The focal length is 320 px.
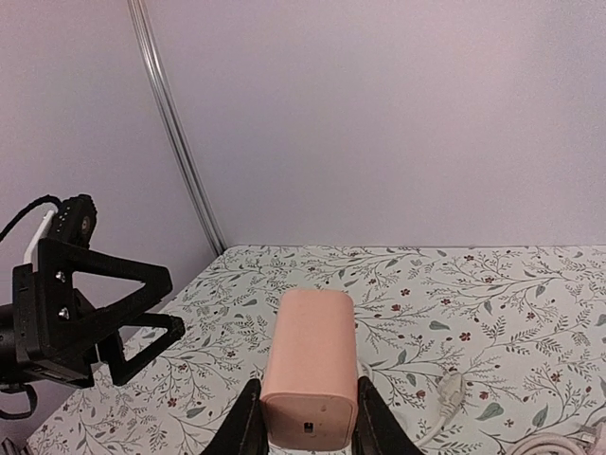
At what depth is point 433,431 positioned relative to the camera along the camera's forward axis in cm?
28.0

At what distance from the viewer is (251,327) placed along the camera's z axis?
21.37 inches

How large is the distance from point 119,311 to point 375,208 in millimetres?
547

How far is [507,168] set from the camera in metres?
0.47

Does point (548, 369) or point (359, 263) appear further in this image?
point (359, 263)

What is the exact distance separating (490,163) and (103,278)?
78.6cm

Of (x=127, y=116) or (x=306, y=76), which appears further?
(x=127, y=116)

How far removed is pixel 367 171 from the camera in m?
0.60

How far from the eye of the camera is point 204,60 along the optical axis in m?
0.63

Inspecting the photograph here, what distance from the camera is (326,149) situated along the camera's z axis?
2.020 ft

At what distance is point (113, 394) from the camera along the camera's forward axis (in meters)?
0.45

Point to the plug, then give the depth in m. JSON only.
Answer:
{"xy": [452, 390], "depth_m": 0.300}

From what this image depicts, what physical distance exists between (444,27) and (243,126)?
17.72 inches

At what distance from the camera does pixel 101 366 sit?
1.713 feet

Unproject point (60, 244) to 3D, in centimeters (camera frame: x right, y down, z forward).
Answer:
(-13.5, 1.0, 14.3)

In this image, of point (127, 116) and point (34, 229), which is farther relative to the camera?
point (127, 116)

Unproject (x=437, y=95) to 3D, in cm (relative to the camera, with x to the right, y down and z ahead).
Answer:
(22.0, -21.4, 47.2)

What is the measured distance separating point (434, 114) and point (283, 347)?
511mm
